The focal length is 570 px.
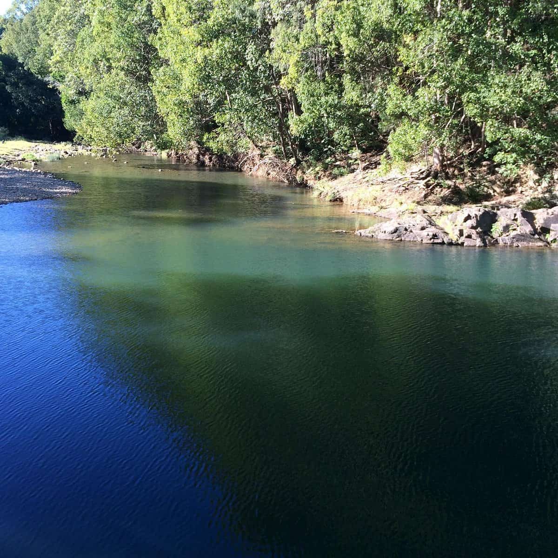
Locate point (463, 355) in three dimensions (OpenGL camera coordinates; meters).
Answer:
(3.43, -1.42, -10.51)

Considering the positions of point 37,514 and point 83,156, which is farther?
point 83,156

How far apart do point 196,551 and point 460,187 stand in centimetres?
2016

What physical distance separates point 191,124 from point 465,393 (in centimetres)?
3115

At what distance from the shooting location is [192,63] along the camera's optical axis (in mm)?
31688

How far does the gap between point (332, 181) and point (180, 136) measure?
40.7 feet

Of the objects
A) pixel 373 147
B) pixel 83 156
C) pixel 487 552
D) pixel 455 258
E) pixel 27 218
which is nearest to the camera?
pixel 487 552

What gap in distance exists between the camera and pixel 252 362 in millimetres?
10047

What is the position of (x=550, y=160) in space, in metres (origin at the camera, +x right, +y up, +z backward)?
(9.70, 4.22, -20.19)

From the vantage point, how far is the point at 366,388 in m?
9.16

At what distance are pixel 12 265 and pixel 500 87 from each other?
15654mm

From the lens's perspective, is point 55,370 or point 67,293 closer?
point 55,370

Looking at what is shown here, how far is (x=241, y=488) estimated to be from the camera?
6.70 metres

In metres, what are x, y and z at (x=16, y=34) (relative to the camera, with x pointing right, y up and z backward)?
(-36.31, 33.81, -78.25)

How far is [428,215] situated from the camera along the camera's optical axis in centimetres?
2086

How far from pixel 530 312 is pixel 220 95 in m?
25.4

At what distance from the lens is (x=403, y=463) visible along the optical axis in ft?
23.6

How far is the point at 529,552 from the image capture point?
578 centimetres

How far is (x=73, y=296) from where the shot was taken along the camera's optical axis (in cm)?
1332

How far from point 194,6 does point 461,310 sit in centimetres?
2677

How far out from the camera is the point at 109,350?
34.6ft

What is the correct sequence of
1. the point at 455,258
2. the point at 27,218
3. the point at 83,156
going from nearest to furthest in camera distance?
the point at 455,258 < the point at 27,218 < the point at 83,156

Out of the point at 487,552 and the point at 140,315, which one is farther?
the point at 140,315
